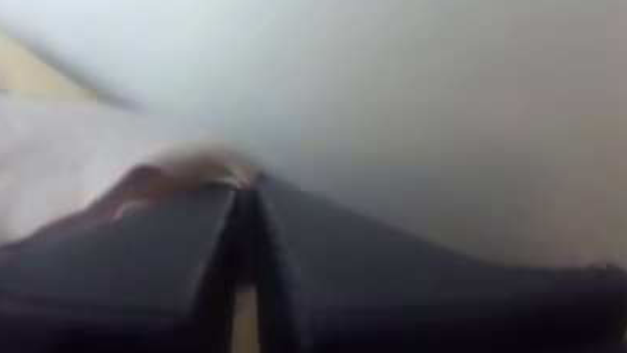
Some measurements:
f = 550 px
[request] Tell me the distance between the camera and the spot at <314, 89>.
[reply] Approximately 736 mm
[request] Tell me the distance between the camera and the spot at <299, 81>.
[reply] Approximately 743 mm
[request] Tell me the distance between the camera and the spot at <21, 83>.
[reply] Approximately 754 mm
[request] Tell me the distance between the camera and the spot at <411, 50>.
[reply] Approximately 650 mm
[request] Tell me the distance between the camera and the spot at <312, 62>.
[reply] Approximately 718 mm
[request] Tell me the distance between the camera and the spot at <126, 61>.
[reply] Approximately 883 mm
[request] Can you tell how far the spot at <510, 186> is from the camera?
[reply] Approximately 675 mm
